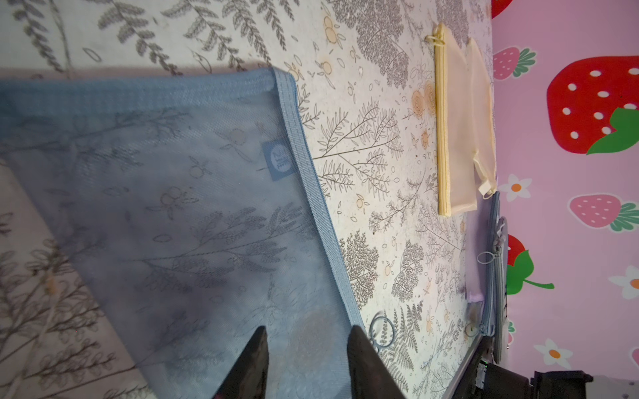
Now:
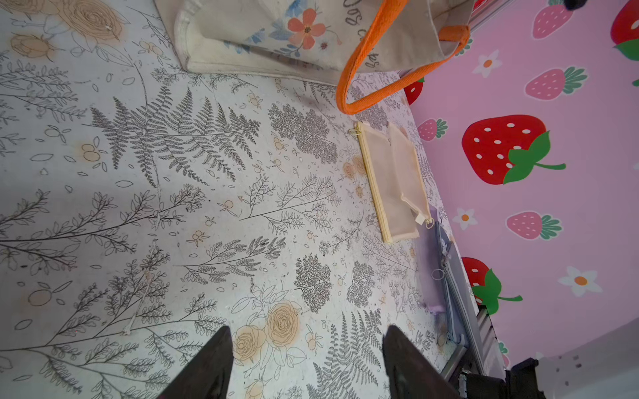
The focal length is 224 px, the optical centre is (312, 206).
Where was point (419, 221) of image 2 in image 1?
[483, 191]
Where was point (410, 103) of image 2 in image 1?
[493, 16]
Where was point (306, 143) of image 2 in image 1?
[370, 42]
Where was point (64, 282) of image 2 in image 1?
out of view
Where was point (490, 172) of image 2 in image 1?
[575, 135]
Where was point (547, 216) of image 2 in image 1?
[631, 204]
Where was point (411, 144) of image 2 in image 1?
[487, 80]
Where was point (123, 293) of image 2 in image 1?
out of view
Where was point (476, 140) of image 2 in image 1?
[572, 87]
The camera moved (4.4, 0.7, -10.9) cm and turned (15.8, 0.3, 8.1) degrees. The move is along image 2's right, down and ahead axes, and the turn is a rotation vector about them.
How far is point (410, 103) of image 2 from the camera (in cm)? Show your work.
Same point in image 1: (493, 16)
Lens distortion: small, but non-square pixels can throw off triangulation
Depth by eye ≈ 75.6 cm
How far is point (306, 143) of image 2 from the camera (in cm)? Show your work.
Same point in image 1: (370, 42)
Lens distortion: small, but non-square pixels can throw off triangulation
Depth by eye ≈ 33.3 cm
